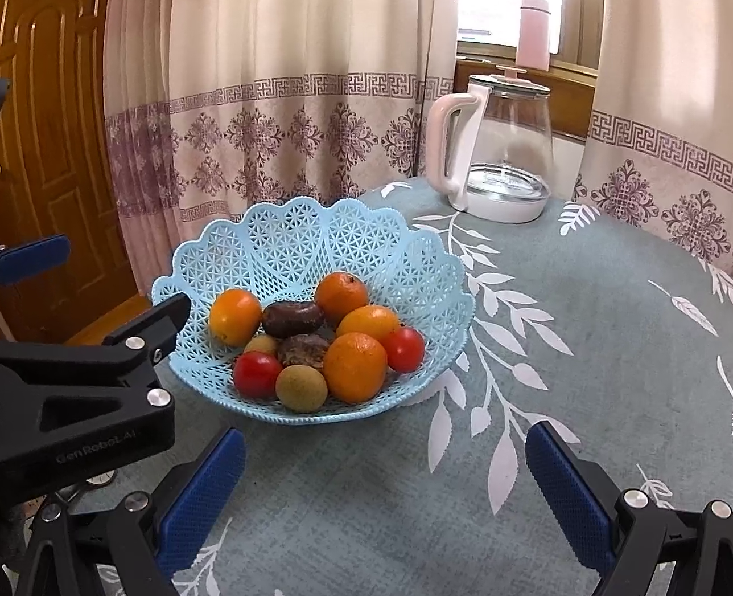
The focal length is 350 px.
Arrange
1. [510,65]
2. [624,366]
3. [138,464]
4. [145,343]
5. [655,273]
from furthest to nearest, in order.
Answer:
[510,65] > [655,273] > [624,366] > [138,464] > [145,343]

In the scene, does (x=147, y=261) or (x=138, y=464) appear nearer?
(x=138, y=464)

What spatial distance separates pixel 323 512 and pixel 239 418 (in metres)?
0.08

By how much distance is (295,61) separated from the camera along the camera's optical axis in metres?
0.66

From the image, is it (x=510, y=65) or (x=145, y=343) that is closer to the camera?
(x=145, y=343)

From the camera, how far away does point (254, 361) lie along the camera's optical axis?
0.19 meters

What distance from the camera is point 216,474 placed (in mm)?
85

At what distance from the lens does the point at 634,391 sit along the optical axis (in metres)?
0.20

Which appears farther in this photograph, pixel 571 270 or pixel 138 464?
pixel 571 270

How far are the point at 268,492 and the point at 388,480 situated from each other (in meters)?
0.07

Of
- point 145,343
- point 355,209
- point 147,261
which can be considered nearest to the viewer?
point 145,343

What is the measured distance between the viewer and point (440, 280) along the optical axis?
261 mm

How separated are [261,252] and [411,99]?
0.48 m

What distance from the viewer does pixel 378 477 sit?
171 millimetres

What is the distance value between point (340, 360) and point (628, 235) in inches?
18.83

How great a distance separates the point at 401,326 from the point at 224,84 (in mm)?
957

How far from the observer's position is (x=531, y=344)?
0.25m

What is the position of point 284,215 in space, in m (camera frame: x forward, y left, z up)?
(0.302, 0.073, 0.074)

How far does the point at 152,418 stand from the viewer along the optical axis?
82 millimetres

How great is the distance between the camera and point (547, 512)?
0.15 m

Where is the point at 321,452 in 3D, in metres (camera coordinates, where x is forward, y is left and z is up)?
(0.182, 0.026, -0.086)

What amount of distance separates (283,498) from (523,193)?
44.5 centimetres

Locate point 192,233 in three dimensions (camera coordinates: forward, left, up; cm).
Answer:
(117.2, 64.5, 24.6)
